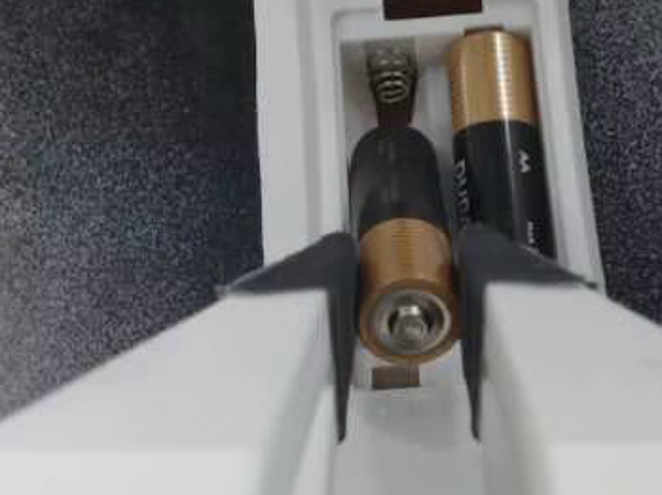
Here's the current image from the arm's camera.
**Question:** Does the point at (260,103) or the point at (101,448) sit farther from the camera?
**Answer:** My answer is the point at (260,103).

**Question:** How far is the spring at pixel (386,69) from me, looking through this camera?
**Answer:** Roughly 19.7 cm.

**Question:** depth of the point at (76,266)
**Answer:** It's about 20.9 cm away.

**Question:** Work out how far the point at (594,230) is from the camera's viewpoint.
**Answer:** 18.6 cm.

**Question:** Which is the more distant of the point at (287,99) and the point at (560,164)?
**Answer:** The point at (287,99) is further.

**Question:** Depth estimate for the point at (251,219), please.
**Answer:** Estimated at 21.0 cm.

